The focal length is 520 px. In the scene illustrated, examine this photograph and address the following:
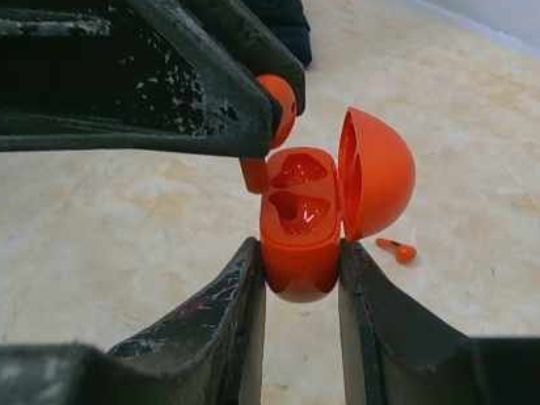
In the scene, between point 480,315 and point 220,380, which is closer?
point 220,380

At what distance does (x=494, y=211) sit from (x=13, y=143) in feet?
1.27

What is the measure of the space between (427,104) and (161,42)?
48.9 centimetres

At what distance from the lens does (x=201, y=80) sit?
9.6 cm

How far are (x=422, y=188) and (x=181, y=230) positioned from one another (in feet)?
0.68

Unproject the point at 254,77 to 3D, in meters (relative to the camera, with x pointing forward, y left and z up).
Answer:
(0.102, 0.003, 0.025)

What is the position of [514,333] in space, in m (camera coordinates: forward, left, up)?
(0.329, -0.162, -0.087)

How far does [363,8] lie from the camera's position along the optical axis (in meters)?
0.74

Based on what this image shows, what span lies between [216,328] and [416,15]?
73.6cm

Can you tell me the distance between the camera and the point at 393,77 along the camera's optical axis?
23.04 inches

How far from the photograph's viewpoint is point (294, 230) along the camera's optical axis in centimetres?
12.9

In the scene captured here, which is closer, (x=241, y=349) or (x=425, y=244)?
(x=241, y=349)

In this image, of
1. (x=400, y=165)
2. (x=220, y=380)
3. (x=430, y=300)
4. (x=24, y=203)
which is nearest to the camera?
(x=220, y=380)

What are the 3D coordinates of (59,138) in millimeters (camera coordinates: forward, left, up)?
(106, 42, 13)

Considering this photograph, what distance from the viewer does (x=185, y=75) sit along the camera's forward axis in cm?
9.6

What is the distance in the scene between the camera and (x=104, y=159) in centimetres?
49.1

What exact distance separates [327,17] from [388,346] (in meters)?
0.71

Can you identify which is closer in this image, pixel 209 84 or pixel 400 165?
pixel 209 84

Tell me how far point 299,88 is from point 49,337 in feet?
0.98

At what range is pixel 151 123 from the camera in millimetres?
103

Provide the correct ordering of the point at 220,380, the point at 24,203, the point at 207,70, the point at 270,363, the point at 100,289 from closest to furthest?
1. the point at 220,380
2. the point at 207,70
3. the point at 270,363
4. the point at 100,289
5. the point at 24,203

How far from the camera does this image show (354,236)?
121 millimetres

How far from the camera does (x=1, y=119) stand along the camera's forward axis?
0.354 feet
